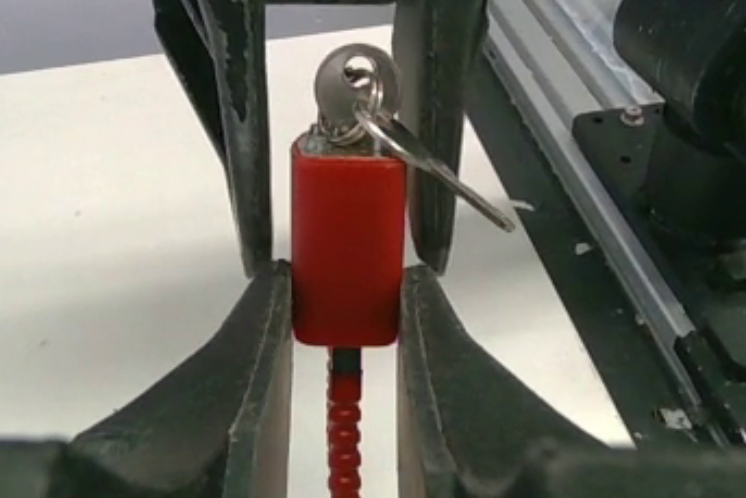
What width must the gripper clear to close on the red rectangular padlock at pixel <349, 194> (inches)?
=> Approximately 0.7 in.
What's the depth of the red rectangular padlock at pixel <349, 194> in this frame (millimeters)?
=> Approximately 128 mm.
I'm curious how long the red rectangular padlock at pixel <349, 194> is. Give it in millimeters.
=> Approximately 31 mm.
